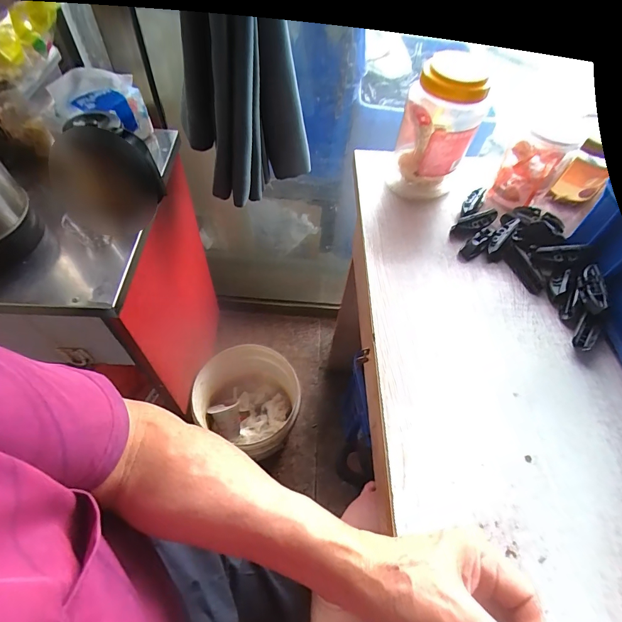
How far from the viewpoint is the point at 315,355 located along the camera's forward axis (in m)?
1.263

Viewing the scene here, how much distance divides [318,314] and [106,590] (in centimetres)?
111.0

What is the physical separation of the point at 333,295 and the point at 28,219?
3.069 feet

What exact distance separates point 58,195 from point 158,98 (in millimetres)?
325

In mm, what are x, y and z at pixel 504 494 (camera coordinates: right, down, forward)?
(177, 168, 337)

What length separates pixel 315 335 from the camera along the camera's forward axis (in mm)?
1322

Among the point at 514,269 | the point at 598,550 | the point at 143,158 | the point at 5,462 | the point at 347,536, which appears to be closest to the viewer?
the point at 5,462

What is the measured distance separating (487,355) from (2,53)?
78.3 centimetres

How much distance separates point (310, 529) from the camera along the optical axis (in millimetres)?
263

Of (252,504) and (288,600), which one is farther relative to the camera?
(288,600)

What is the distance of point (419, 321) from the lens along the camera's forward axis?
44.0 cm

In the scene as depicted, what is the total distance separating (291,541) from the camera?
10.34 inches

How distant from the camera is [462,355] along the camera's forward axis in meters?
0.418

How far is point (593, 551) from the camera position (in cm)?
31.6

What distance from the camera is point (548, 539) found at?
1.048ft

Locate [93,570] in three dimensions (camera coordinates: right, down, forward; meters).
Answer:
(-0.158, 0.188, 0.268)

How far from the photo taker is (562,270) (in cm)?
46.5

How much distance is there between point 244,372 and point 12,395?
2.814ft

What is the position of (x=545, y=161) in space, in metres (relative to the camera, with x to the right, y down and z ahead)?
(0.334, -0.213, 0.526)

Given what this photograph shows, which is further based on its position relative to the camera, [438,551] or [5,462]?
[438,551]

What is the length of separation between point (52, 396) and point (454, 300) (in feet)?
1.358

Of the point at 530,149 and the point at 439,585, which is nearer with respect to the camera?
the point at 439,585

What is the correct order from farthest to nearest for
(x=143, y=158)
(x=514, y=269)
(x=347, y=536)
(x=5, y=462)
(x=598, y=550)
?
(x=143, y=158)
(x=514, y=269)
(x=598, y=550)
(x=347, y=536)
(x=5, y=462)
